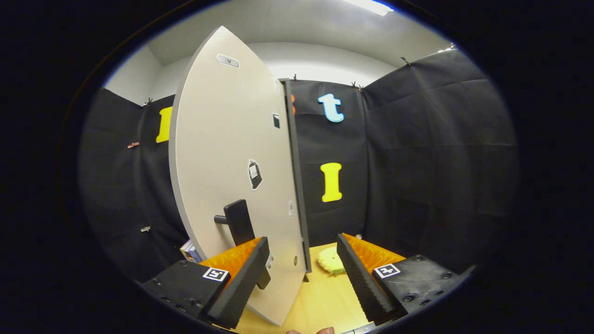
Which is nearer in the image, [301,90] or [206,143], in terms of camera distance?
[206,143]

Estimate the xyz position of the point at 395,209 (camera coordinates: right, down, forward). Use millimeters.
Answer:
(754, 333, 1016)

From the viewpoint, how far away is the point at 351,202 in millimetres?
1301

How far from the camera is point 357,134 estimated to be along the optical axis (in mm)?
1238

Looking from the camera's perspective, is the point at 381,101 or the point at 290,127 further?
the point at 381,101

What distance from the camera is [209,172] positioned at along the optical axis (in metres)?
0.150

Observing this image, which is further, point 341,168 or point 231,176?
point 341,168

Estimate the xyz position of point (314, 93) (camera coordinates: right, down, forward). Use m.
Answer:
(0.110, -0.756, 1.097)

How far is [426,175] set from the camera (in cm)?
71.6

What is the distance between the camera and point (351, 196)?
4.238 feet

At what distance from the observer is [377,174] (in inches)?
47.78

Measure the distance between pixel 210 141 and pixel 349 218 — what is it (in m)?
1.396

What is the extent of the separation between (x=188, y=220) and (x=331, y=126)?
1214 mm

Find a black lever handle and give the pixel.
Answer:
(239, 221)

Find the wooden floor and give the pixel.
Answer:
[319, 297]

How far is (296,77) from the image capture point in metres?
1.086

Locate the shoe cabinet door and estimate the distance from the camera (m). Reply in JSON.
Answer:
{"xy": [222, 153], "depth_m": 0.174}

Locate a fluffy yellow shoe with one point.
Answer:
[331,260]

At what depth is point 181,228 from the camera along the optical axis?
2.361 ft

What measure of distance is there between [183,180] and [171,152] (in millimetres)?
33

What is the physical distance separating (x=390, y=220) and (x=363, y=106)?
47.50 inches
